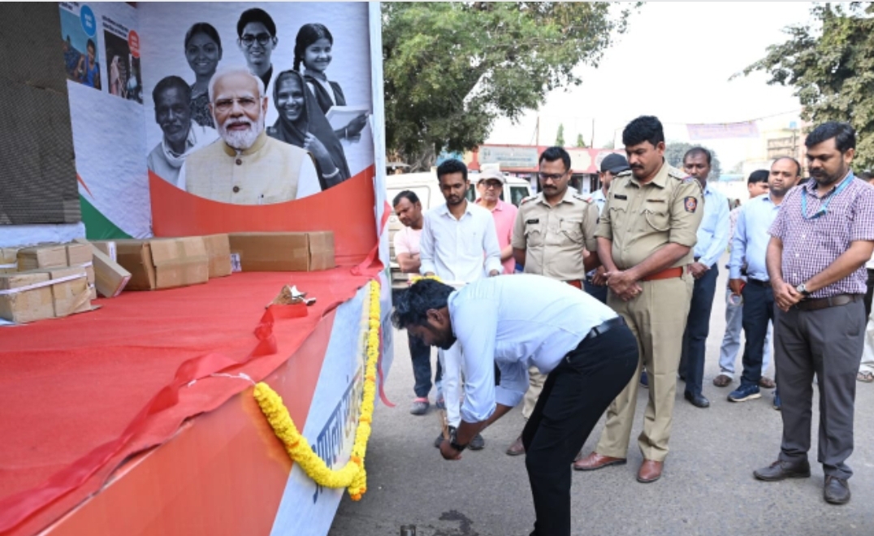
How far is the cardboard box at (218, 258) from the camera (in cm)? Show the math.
Edges: (214, 234), (221, 276)
Physical size ≈ 23.5 cm
Size in the image = √((221 - 214)² + (276 - 234)²) = 43 px
Focal length ≈ 570 px
Depth = focal length · physical size / size in the image = 570 · 23.5 / 43 = 311.5 cm
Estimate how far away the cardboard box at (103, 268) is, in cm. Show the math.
Edges: (74, 239), (127, 282)
Physical size ≈ 31.1 cm
Size in the image = √((127 - 74)² + (282 - 239)²) = 68 px
Depth = focal length · physical size / size in the image = 570 · 31.1 / 68 = 260.7 cm
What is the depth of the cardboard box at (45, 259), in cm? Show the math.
Edges: (16, 259), (66, 254)
Physical size ≈ 19.9 cm
Size in the image = √((66 - 16)² + (259 - 254)²) = 50 px
Depth = focal length · physical size / size in the image = 570 · 19.9 / 50 = 226.9 cm
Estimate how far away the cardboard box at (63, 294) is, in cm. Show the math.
Edges: (34, 271), (86, 270)
Physical size ≈ 20.3 cm
Size in the image = √((86 - 34)² + (271 - 270)²) = 52 px
Depth = focal length · physical size / size in the image = 570 · 20.3 / 52 = 222.5 cm
